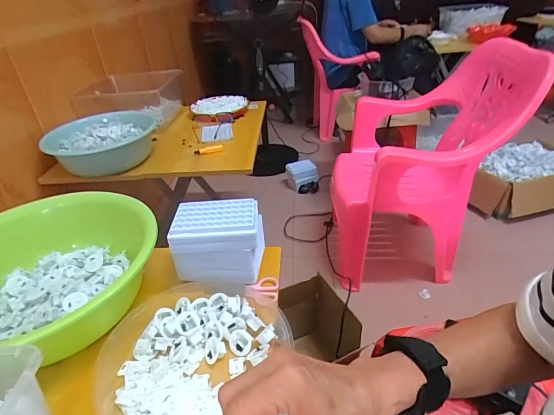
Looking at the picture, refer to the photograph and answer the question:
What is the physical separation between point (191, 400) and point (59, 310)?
0.818ft

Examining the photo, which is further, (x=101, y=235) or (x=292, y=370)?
(x=101, y=235)

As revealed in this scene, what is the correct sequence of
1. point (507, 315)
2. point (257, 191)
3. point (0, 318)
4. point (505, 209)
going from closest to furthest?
point (507, 315) → point (0, 318) → point (505, 209) → point (257, 191)

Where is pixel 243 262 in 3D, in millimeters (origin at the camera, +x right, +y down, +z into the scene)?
(-51, 83, 531)

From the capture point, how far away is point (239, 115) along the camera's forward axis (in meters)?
1.213

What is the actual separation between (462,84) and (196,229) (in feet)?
3.507

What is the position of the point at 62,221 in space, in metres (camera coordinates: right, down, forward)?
(-0.372, 0.024, 0.594)

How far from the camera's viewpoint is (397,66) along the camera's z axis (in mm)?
1408

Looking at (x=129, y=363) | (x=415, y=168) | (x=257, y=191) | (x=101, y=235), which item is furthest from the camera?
(x=257, y=191)

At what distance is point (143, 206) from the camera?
59.1 centimetres

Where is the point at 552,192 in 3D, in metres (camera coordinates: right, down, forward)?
(1.088, -0.057, 1.466)

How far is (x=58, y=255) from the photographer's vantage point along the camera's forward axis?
598mm

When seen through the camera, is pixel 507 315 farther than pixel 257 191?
No

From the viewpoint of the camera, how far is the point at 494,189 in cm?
144.9

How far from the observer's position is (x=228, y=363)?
1.429 feet

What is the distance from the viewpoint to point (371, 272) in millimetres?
1256

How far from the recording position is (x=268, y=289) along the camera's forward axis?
54.0 centimetres

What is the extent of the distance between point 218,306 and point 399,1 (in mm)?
1874

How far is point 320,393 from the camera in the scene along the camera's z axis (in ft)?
0.744

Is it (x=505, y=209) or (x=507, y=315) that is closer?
(x=507, y=315)

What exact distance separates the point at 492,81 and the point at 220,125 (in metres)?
0.856

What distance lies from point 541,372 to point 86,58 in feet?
4.031

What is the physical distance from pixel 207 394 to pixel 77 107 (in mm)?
995
